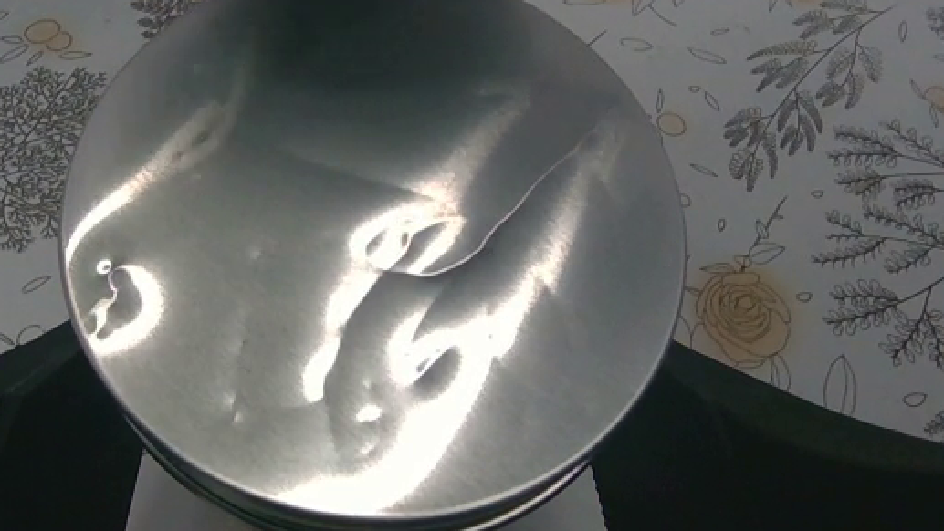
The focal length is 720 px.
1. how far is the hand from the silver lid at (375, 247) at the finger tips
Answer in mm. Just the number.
61
